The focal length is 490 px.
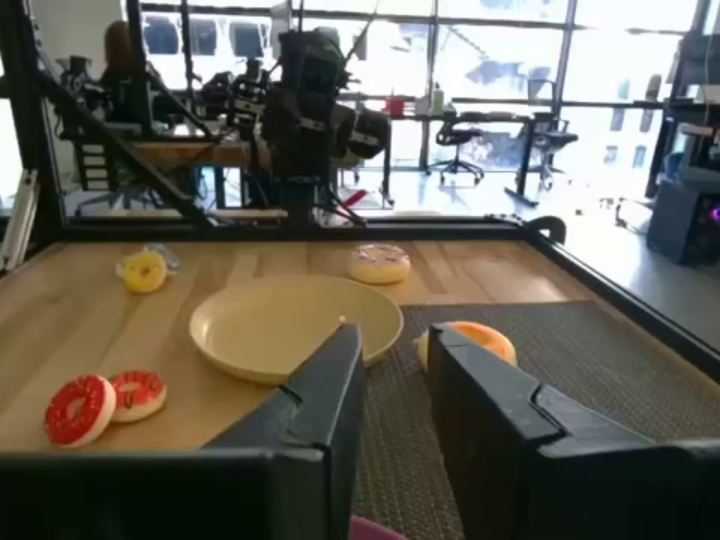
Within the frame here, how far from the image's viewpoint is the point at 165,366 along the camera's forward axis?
0.422 meters

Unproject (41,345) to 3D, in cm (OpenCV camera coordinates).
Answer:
(-29.6, 7.0, 44.7)

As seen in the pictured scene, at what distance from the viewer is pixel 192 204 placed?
0.732 m

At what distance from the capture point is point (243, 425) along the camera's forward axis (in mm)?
64

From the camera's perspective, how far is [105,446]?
330 mm

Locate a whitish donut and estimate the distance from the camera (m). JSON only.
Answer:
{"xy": [380, 263], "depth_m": 0.626}

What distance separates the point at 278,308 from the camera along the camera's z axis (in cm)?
51.1

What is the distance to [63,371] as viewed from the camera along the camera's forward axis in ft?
1.353

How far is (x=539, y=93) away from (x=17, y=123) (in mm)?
3958

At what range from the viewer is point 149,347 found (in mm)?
453

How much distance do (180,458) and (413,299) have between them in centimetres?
53.9

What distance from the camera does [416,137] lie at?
13.283 ft

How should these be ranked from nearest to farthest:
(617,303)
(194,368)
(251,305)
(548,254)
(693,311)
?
1. (194,368)
2. (251,305)
3. (617,303)
4. (548,254)
5. (693,311)

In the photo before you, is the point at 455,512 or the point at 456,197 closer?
the point at 455,512

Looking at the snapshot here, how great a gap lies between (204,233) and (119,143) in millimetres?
173

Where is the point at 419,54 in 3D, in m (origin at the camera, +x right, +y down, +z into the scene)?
(0.452, -1.644, 3.719)

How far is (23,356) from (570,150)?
4334mm

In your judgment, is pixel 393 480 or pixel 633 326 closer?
pixel 393 480
